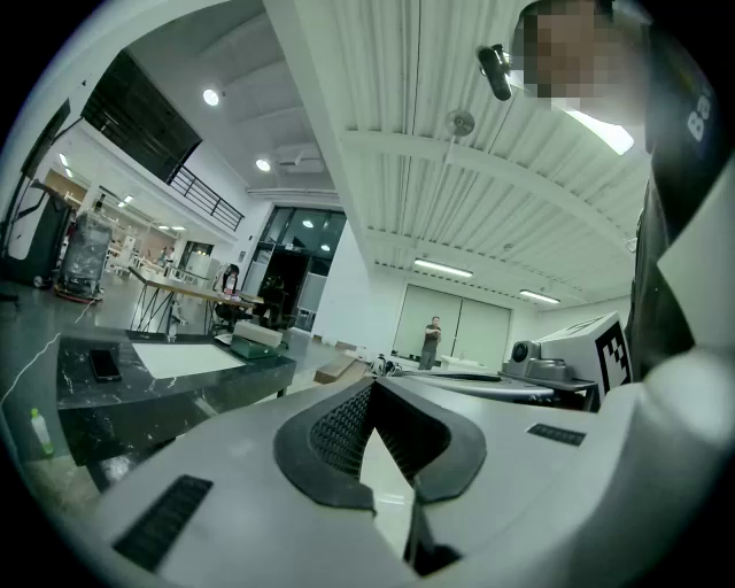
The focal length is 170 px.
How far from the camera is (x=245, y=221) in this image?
18.651 feet

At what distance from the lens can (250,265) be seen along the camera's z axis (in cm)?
563.7

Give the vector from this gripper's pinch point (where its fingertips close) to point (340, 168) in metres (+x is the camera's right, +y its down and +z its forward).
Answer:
(-0.339, -1.416, 1.515)

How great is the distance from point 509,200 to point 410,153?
51.78 inches

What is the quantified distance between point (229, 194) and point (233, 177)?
65.8 centimetres

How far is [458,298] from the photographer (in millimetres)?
4852

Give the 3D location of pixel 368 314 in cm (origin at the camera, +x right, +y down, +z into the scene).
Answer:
(-8.3, 57.9, 482.8)

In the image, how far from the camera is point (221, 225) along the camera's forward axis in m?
4.892

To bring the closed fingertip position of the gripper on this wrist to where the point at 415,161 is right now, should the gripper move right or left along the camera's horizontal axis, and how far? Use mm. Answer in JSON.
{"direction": "right", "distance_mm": 465}

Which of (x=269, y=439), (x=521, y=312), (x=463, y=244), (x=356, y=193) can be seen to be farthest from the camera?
(x=521, y=312)

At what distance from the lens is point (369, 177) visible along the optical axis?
77.61 inches

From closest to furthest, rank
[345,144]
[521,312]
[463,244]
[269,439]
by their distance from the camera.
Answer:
[269,439]
[345,144]
[463,244]
[521,312]

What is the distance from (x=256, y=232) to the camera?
18.289ft

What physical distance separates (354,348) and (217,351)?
4216 millimetres

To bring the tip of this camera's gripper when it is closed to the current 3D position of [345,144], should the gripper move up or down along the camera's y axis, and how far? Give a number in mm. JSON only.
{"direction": "up", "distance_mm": 1570}

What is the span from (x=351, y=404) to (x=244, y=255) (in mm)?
7229

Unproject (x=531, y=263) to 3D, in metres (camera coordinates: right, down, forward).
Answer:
(3.088, -0.580, 2.614)

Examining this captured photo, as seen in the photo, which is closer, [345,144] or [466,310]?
[345,144]

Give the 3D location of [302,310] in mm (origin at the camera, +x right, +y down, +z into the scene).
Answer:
(-2115, 530, 5130)

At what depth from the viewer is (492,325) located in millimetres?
4601

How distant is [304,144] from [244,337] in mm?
5167

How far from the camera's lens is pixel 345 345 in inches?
184.72

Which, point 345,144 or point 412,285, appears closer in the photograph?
point 345,144

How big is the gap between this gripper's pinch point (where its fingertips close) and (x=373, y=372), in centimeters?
428.7

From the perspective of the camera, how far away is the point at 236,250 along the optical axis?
548.9 centimetres

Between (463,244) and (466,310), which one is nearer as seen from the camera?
(463,244)

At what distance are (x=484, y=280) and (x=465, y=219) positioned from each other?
2.688 metres
